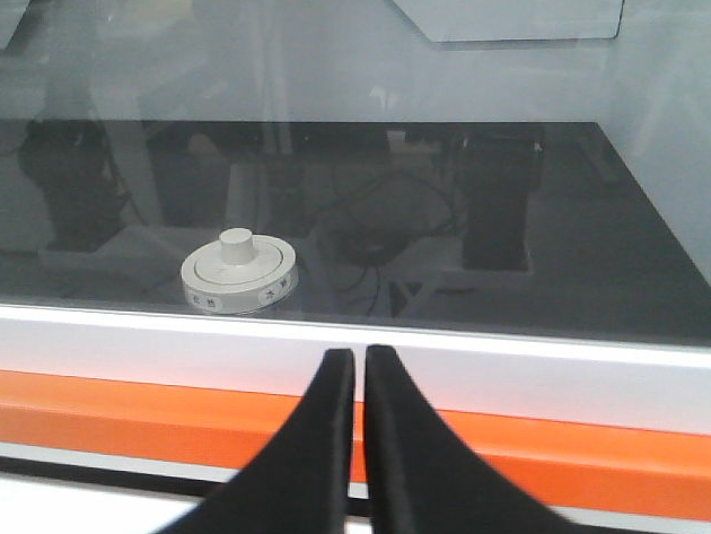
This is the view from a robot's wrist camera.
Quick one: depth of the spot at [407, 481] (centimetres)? 7.1
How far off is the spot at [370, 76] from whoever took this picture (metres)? 0.835
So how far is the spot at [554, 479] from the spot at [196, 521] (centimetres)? 22.4
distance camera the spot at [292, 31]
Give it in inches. 31.0
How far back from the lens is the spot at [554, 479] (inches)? 9.8
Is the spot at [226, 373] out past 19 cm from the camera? Yes
